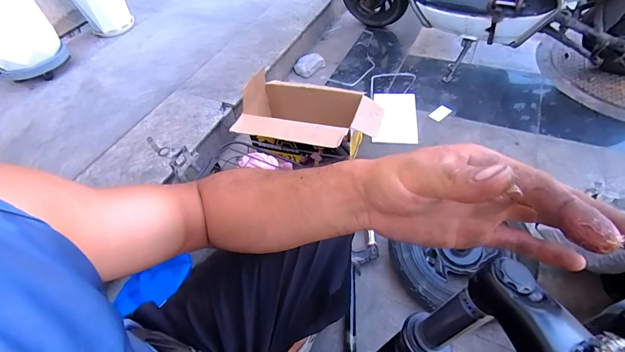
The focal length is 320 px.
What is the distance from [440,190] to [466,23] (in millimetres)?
1514

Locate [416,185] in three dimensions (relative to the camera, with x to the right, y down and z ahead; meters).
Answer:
(0.067, 0.006, 0.204)

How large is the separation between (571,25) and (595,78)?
0.28 metres

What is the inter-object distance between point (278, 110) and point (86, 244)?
1062mm

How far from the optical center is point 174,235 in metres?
0.33

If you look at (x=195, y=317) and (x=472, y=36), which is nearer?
(x=195, y=317)

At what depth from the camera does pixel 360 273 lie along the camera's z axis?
0.93 m

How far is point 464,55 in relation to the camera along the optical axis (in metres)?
1.50

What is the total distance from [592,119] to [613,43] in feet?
0.96

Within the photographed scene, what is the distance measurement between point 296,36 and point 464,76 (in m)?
0.83

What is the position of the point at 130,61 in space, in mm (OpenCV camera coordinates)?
(-858, -541, 1506)

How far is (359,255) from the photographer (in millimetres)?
916

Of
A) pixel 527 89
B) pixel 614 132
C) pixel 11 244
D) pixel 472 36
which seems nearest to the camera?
pixel 11 244

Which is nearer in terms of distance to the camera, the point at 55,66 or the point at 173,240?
the point at 173,240

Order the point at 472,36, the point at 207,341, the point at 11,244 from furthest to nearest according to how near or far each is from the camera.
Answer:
the point at 472,36, the point at 207,341, the point at 11,244

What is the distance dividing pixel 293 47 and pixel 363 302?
1254mm

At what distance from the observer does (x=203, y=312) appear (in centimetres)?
47.1

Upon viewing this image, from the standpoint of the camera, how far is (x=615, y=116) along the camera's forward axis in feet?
3.91

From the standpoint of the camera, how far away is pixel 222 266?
486 mm

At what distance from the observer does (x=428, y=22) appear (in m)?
1.52

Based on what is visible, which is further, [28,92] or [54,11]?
[54,11]

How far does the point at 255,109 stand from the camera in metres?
1.21

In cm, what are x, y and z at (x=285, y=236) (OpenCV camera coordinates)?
(-2.9, 6.4, 33.6)
